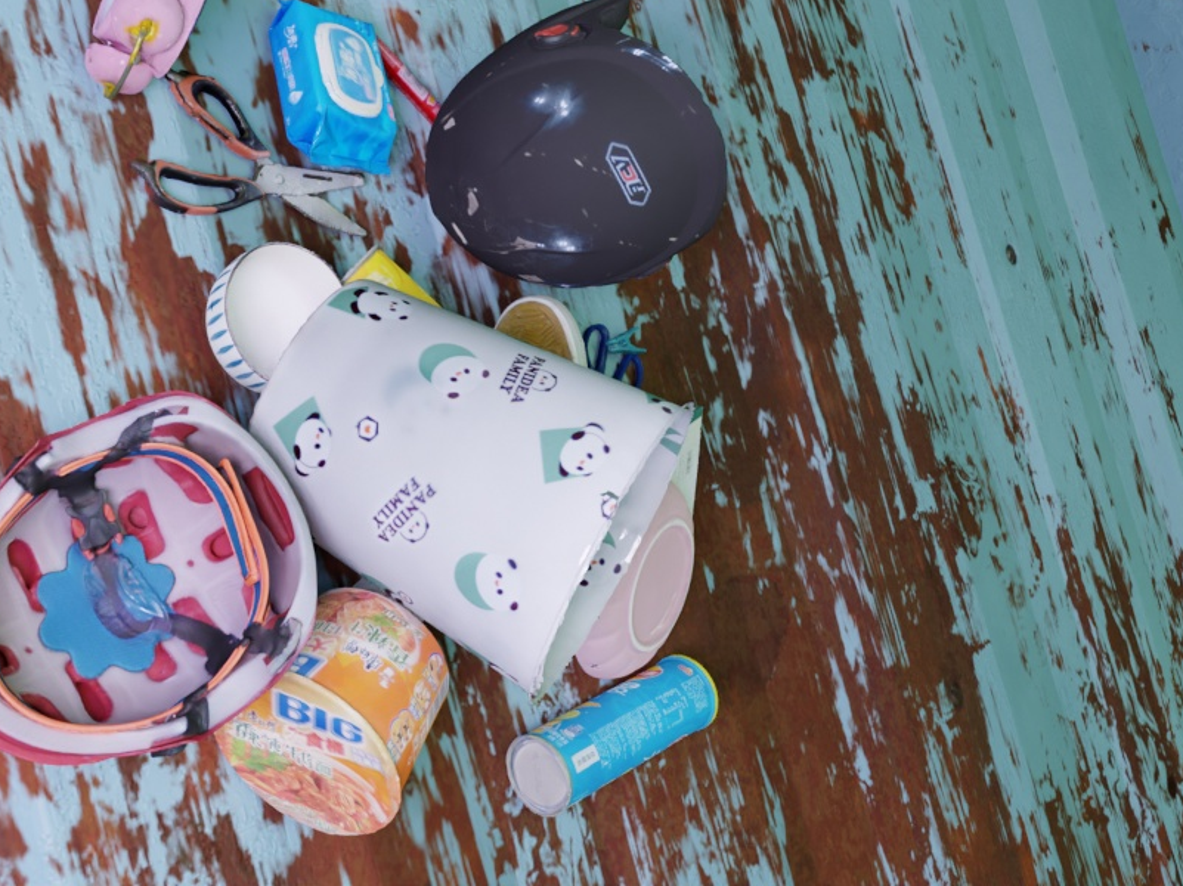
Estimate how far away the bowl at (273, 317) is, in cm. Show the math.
Opposite edges: (313, 252), (223, 368)
Actual size across the view ≈ 11.2 cm
Size in pixels = √((313 − 223)² + (368 − 252)²) = 147 px
Focal length ≈ 1360 px
Distance = focal length × actual size / size in pixels = 1360 × 11.2 / 147 = 103.6 cm
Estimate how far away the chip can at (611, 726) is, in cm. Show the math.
Opposite edges: (514, 789), (712, 678)
Actual size across the view ≈ 19.7 cm
Size in pixels = √((712 − 514)² + (789 − 678)²) = 227 px
Distance = focal length × actual size / size in pixels = 1360 × 19.7 / 227 = 118.0 cm
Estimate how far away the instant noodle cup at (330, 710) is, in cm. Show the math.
Opposite edges: (421, 620), (274, 809)
Actual size across the view ≈ 16.9 cm
Size in pixels = √((421 − 274)² + (809 − 620)²) = 239 px
Distance = focal length × actual size / size in pixels = 1360 × 16.9 / 239 = 96.2 cm
